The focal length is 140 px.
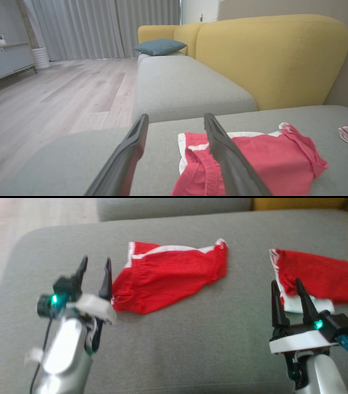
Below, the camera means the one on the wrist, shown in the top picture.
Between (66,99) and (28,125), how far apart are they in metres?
0.451

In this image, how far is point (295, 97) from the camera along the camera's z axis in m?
0.582

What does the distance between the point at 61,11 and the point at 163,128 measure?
3.894 metres

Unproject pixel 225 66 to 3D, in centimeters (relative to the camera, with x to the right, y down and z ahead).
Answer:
(34.9, -21.5, 96.7)

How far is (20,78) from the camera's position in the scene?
6.763 feet

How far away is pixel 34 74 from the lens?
7.434 feet

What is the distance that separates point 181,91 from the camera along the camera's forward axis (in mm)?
644

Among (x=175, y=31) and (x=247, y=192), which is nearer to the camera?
(x=247, y=192)

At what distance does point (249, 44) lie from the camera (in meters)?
0.729

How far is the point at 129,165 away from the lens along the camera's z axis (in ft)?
0.225

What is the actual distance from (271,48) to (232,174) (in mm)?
706

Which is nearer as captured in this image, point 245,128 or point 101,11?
point 245,128

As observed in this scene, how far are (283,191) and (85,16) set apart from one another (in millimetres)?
3976

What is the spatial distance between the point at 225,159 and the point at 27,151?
45.56 inches

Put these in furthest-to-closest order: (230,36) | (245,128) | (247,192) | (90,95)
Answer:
(90,95), (230,36), (245,128), (247,192)

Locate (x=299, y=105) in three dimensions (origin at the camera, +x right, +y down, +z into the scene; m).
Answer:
(0.550, 0.029, 0.600)

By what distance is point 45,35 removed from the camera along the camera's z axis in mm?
3023

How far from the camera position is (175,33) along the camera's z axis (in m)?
2.425

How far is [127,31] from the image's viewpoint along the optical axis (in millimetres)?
3312

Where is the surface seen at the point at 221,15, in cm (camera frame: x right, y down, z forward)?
(53.8, -92.3, 161.2)

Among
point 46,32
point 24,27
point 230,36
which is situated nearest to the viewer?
point 230,36

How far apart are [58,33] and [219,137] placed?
415.9 centimetres
